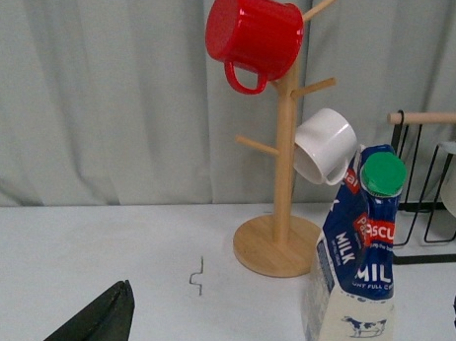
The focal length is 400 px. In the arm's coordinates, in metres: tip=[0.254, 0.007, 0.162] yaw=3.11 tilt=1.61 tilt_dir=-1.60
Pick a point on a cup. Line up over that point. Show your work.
Cup: at (254, 33)
Spot straight below the gripper: below the picture
Gap right in the picture: about -0.006 m
Gap up in the picture: about 0.282 m
Picture right, in the arm's axes = (cos(yaw), sin(yaw)) = (cos(3.11), sin(3.11)) = (-1.000, 0.032)
Picture up, in the arm's axes = (-sin(yaw), cos(yaw)) = (-0.032, -1.000)
Move = gap right * picture right + gap up * picture up = -0.006 * (-1.000, 0.032) + 0.282 * (-0.032, -1.000) = (-0.003, -0.282) m
New position = tip + move = (0.254, 0.007) + (-0.003, -0.282) = (0.251, -0.275) m
Distance to move = sqrt((-0.003)^2 + (-0.282)^2) = 0.282 m
Lined up before the move (within 0.02 m)? 0.282 >= 0.02, so no
